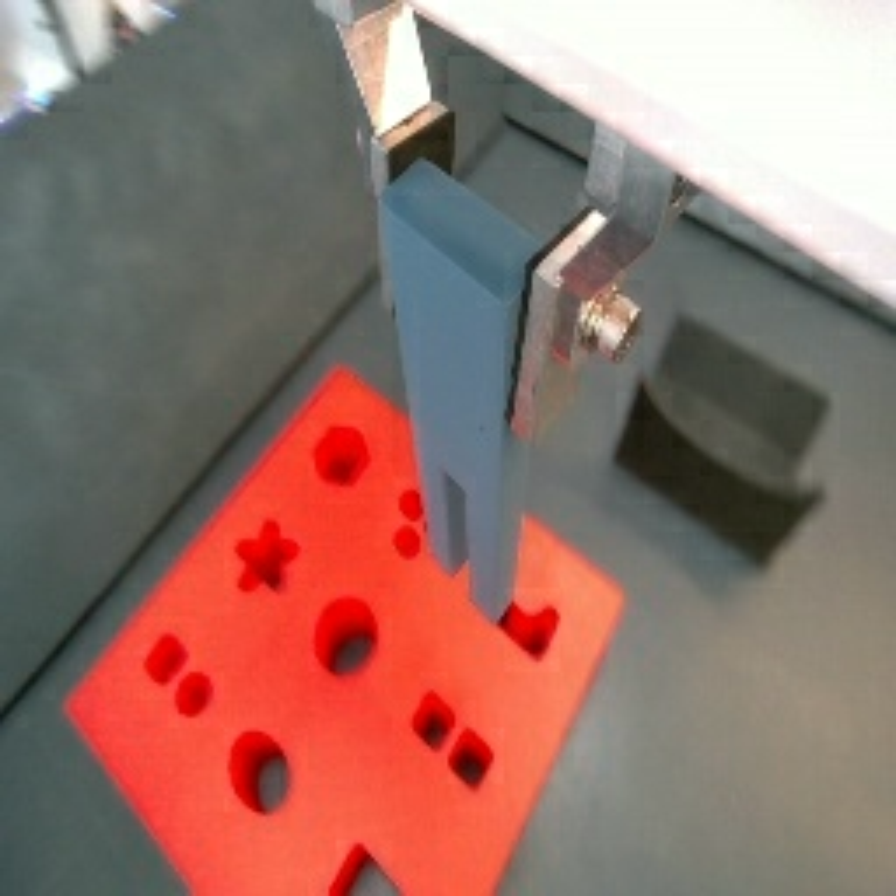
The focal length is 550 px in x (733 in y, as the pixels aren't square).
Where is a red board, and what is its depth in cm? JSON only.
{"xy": [425, 754], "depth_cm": 28.8}
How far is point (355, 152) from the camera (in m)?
0.49
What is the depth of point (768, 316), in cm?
47.7
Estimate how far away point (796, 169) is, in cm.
6.3
